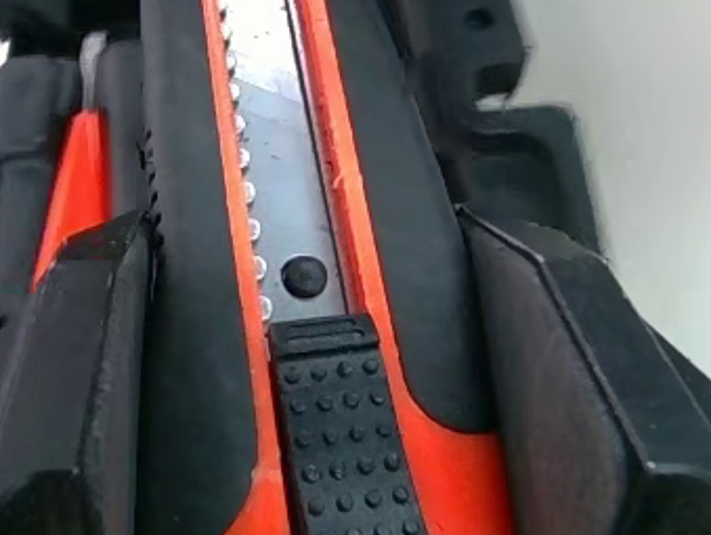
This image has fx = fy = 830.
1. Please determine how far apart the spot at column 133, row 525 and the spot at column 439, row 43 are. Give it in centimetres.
Around 9.3 centimetres
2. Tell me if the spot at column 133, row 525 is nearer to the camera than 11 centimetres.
Yep
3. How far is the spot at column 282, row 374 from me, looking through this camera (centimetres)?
Around 8.3 centimetres
